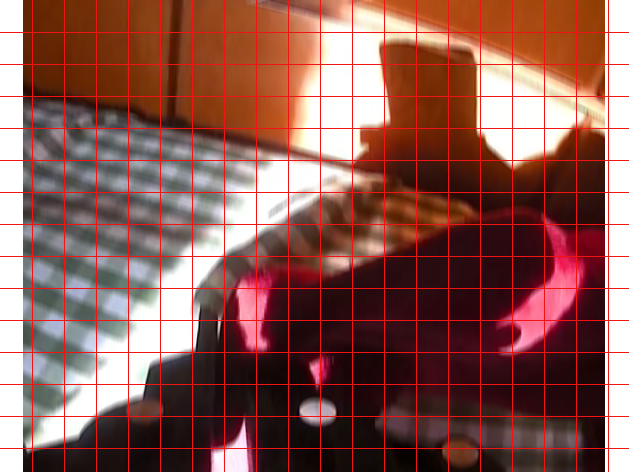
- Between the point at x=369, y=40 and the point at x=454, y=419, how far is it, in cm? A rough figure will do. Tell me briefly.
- Just about 29 cm.
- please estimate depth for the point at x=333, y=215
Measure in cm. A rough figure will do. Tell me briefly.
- Roughly 37 cm from the viewpoint.
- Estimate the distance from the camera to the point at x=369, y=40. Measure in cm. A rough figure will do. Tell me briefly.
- 35 cm, roughly.
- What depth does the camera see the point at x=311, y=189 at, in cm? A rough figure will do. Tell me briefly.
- It's 39 cm away.
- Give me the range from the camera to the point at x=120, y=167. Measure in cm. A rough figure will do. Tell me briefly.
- About 36 cm from the camera.
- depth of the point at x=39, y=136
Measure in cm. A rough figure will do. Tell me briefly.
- It's 35 cm away.
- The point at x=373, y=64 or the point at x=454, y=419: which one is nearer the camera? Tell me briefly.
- The nearer one is the point at x=454, y=419.
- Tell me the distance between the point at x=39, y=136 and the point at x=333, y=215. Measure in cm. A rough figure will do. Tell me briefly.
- About 26 cm.
